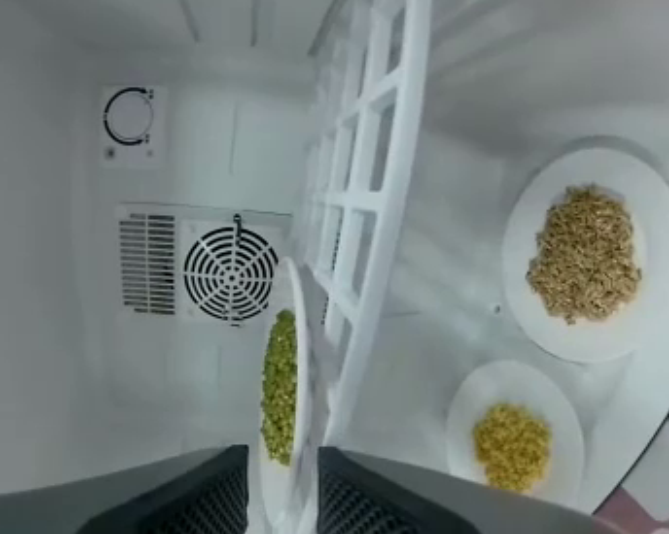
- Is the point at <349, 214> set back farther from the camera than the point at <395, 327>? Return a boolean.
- False
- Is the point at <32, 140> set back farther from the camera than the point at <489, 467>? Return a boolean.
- False
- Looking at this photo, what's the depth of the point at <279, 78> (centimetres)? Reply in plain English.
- 20.6 cm, roughly.
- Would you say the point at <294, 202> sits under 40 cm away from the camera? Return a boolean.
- True
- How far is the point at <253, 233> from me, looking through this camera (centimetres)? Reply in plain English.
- Looks like 22.8 cm.
